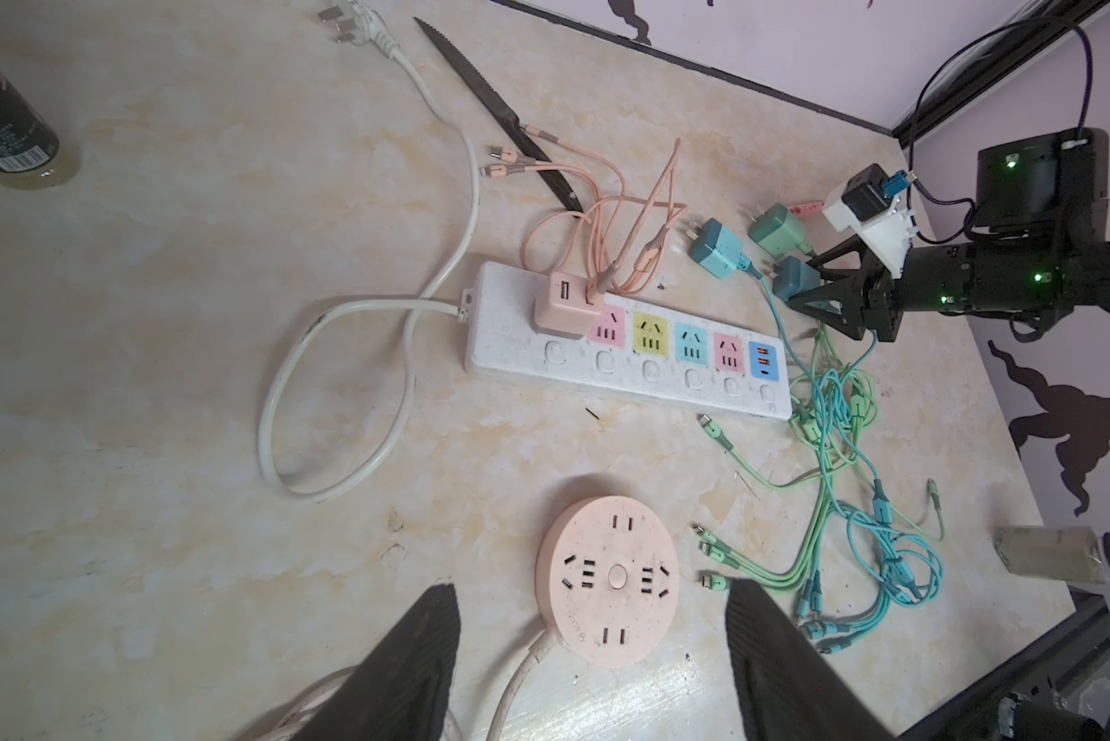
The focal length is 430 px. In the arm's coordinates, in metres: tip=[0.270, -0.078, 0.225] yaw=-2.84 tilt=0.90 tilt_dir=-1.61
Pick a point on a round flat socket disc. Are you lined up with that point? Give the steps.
Round flat socket disc: pixel (607, 576)
Where the gripper would land, going straight down: (460, 564)
Gap right in the picture ≈ 0.095 m
Gap up in the picture ≈ -0.008 m
Picture right, in the arm's axes = (cos(yaw), sin(yaw)) = (cos(-2.84), sin(-2.84)) = (-0.955, -0.297)
Picture up, in the arm's axes = (-sin(yaw), cos(yaw)) = (0.297, -0.955)
Move = gap right * picture right + gap up * picture up = 0.095 * (-0.955, -0.297) + (-0.008) * (0.297, -0.955) = (-0.093, -0.021) m
Target = tip + move = (0.270, -0.078) + (-0.093, -0.021) = (0.177, -0.099) m
Distance to move = sqrt((-0.093)^2 + (-0.021)^2) = 0.095 m
Lined up (within 0.02 m)? 0.095 >= 0.02, so no
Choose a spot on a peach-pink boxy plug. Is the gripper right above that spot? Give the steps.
Peach-pink boxy plug: pixel (561, 308)
Where the gripper would land, going straight down: (460, 564)
Gap right in the picture ≈ 0.041 m
Gap up in the picture ≈ 0.148 m
Picture right, in the arm's axes = (cos(yaw), sin(yaw)) = (cos(-2.84), sin(-2.84)) = (-0.955, -0.297)
Picture up, in the arm's axes = (-sin(yaw), cos(yaw)) = (0.297, -0.955)
Move = gap right * picture right + gap up * picture up = 0.041 * (-0.955, -0.297) + 0.148 * (0.297, -0.955) = (0.005, -0.154) m
Target = tip + move = (0.270, -0.078) + (0.005, -0.154) = (0.275, -0.232) m
Distance to move = sqrt(0.005^2 + (-0.154)^2) = 0.154 m
Lined up (within 0.02 m)? 0.154 >= 0.02, so no
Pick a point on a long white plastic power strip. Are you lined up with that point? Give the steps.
Long white plastic power strip: pixel (632, 383)
Where the gripper would land, going straight down: (460, 564)
Gap right in the picture ≈ 0.118 m
Gap up in the picture ≈ 0.123 m
Picture right, in the arm's axes = (cos(yaw), sin(yaw)) = (cos(-2.84), sin(-2.84)) = (-0.955, -0.297)
Picture up, in the arm's axes = (-sin(yaw), cos(yaw)) = (0.297, -0.955)
Move = gap right * picture right + gap up * picture up = 0.118 * (-0.955, -0.297) + 0.123 * (0.297, -0.955) = (-0.076, -0.153) m
Target = tip + move = (0.270, -0.078) + (-0.076, -0.153) = (0.194, -0.231) m
Distance to move = sqrt((-0.076)^2 + (-0.153)^2) = 0.171 m
Lined up (within 0.02 m)? 0.171 >= 0.02, so no
